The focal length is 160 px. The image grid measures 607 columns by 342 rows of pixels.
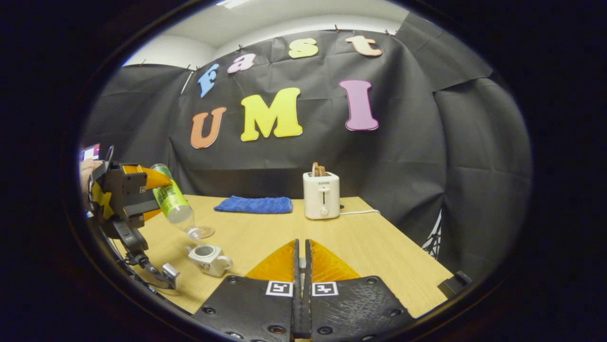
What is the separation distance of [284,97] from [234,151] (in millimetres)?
446

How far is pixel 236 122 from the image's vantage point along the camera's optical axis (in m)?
0.787

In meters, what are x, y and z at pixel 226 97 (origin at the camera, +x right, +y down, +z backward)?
(-0.525, -0.588, -0.791)

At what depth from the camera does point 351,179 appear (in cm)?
72.8

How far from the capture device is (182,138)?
83.2cm

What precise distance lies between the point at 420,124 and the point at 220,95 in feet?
4.073

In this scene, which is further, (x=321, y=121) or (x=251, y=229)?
(x=321, y=121)

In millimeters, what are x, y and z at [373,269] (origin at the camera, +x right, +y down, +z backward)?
(132, 206, -215)

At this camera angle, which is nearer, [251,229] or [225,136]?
[251,229]

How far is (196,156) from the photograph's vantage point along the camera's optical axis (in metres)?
0.834

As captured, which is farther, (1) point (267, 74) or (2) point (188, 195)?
(2) point (188, 195)

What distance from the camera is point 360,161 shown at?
68.9 centimetres

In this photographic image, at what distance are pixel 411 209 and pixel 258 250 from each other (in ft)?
2.266

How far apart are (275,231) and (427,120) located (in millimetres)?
859

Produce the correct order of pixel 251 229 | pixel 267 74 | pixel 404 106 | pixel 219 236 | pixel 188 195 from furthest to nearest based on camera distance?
pixel 188 195
pixel 267 74
pixel 404 106
pixel 251 229
pixel 219 236

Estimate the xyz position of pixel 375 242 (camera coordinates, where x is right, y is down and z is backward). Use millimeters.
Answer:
(178, 193, -319)

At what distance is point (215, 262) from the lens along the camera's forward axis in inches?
7.31

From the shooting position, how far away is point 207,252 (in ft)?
0.689

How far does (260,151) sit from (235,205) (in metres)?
0.344

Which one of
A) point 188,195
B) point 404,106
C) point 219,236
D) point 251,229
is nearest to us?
point 219,236

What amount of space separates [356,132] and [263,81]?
2.144ft

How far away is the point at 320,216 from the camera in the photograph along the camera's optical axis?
20.05 inches

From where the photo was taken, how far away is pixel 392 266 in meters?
0.206
